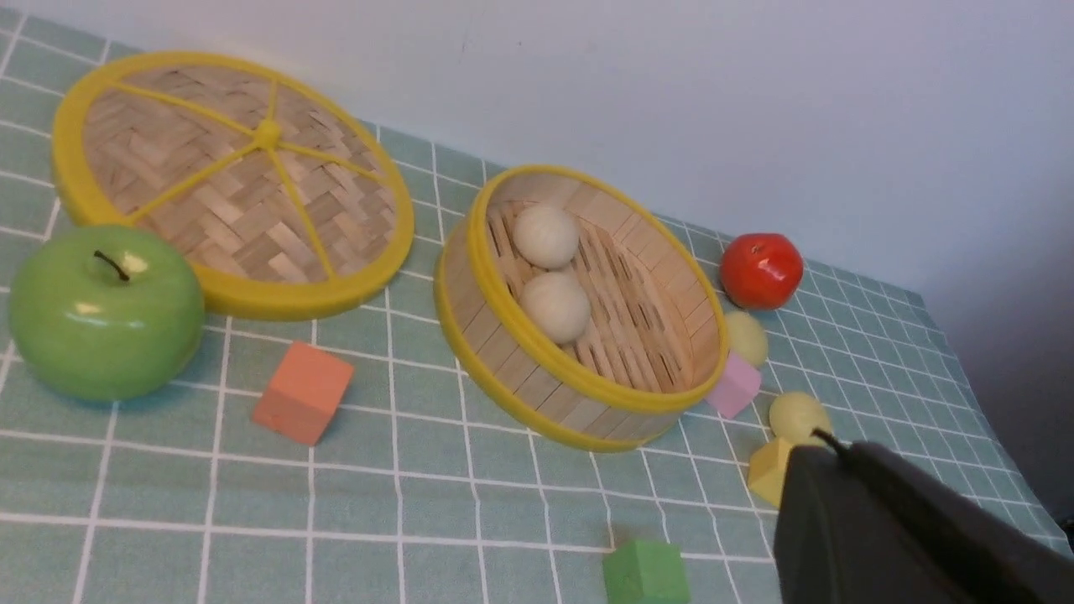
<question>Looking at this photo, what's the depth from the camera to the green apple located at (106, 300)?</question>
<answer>It's about 32.6cm away.</answer>
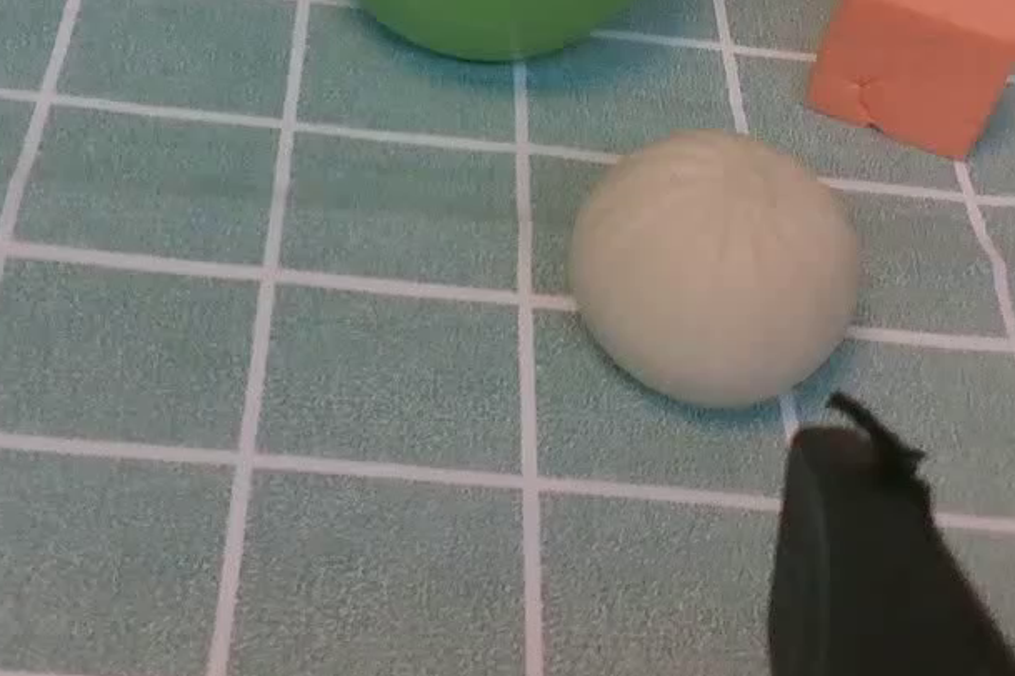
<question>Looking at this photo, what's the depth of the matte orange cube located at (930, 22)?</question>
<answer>It's about 30.4cm away.</answer>
